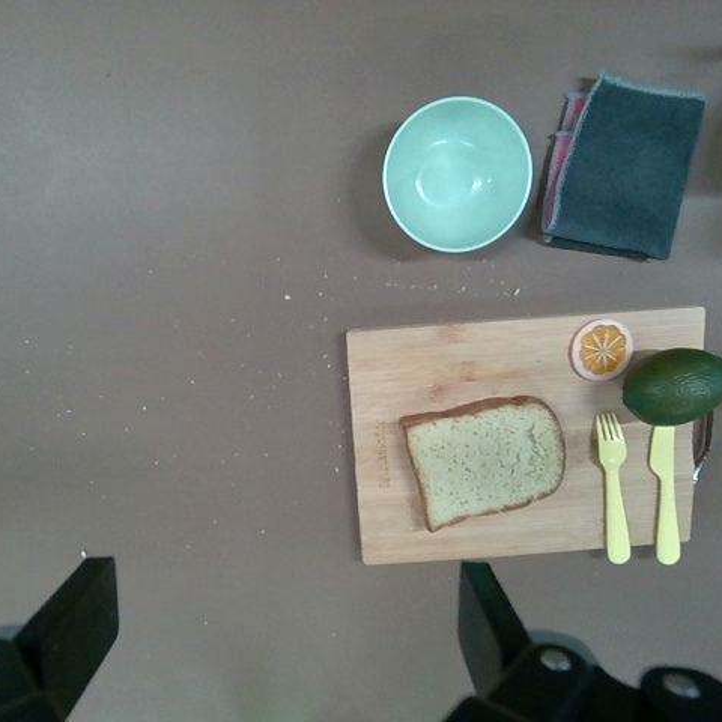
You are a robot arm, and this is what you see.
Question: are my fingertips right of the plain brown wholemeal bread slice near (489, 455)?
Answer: Nope

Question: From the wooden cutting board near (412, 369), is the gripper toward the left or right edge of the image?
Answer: Left

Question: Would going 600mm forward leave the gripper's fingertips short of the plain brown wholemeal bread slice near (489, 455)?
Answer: Nope

